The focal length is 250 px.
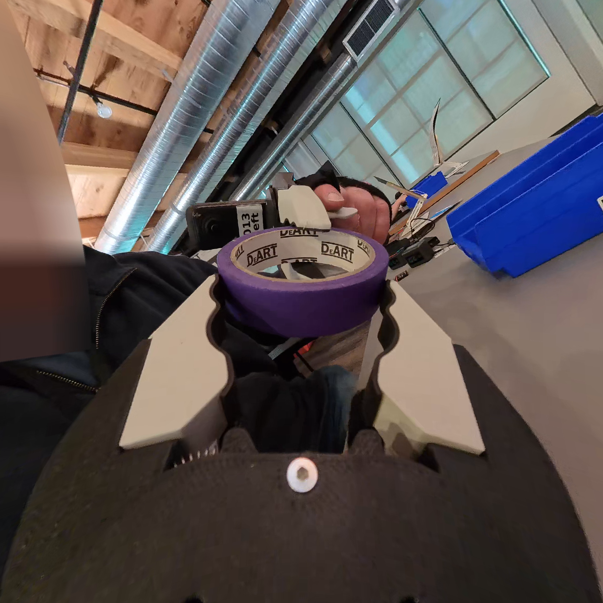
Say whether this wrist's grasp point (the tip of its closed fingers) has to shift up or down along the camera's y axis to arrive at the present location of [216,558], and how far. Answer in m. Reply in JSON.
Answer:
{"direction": "down", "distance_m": 0.055}

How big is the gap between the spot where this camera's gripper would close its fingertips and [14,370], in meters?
0.311

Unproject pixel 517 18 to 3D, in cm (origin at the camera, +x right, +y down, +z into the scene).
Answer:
(296.4, -388.1, 346.8)

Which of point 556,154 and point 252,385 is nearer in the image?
point 252,385

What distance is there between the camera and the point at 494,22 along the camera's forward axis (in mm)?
3571

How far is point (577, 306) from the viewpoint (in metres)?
0.259

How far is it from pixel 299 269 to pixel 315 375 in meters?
0.388

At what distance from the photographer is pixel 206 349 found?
8.3 cm

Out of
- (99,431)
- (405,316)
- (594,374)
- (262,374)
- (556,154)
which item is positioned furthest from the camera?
(556,154)

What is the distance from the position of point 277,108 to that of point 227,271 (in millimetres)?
5109

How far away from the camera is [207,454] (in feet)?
0.228

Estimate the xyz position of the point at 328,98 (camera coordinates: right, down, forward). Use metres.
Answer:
(0.417, -3.184, 3.974)

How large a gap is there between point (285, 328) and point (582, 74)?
592.4 centimetres

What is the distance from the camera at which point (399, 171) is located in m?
4.622

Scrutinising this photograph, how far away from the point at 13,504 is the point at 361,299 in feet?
1.009

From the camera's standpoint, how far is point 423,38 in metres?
3.855

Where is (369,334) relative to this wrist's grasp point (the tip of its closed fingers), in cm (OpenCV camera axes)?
(15.4, 8.9, 42.0)

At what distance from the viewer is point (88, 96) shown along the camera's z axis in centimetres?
241.3

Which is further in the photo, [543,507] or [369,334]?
[369,334]

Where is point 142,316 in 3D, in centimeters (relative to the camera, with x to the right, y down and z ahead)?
(-21.7, 2.0, 34.5)

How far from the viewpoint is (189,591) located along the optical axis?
0.037 m

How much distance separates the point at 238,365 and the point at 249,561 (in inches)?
14.15

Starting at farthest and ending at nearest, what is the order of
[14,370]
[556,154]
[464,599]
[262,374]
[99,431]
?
[556,154] → [262,374] → [14,370] → [99,431] → [464,599]

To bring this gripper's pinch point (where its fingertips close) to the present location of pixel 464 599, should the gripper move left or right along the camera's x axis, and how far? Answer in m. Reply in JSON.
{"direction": "right", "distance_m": 0.023}

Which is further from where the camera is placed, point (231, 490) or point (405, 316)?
point (405, 316)

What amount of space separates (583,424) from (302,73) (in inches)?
202.37

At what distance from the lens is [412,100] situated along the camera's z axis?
13.724 feet
